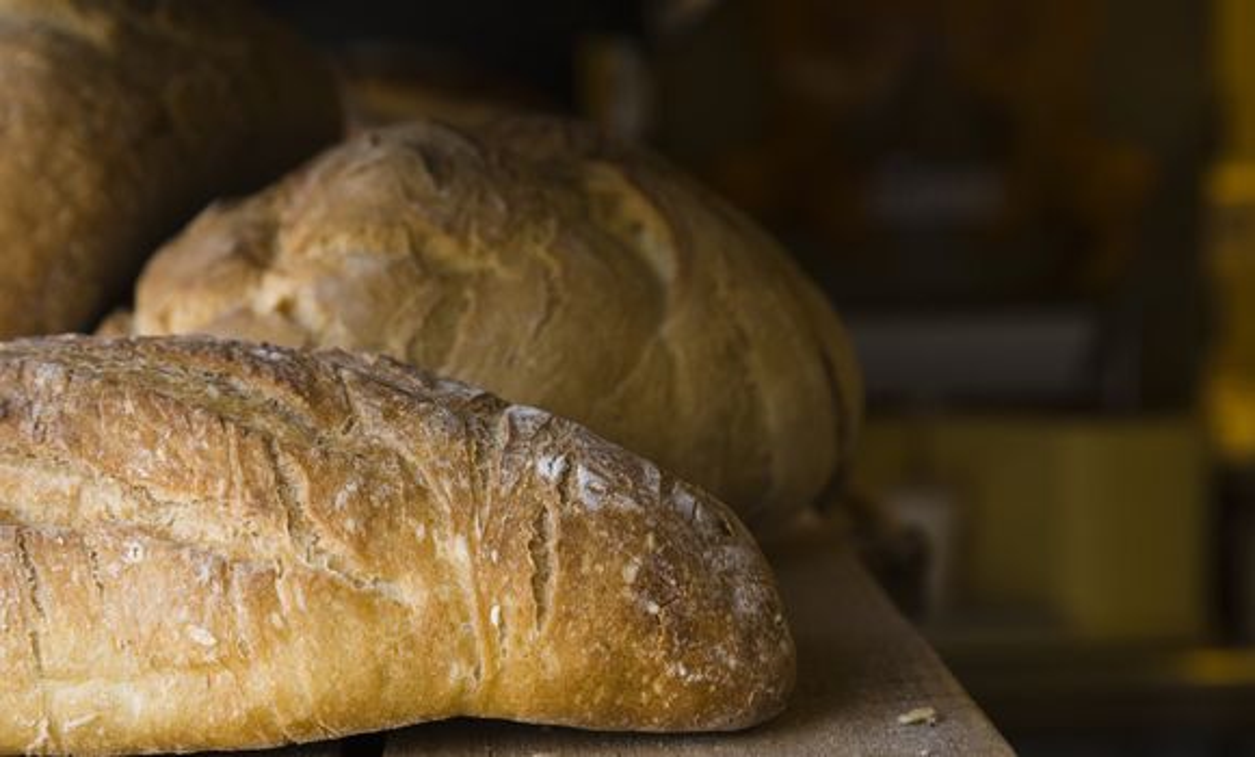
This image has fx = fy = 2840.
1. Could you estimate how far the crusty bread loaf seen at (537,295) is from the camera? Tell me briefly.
966 mm from the camera.
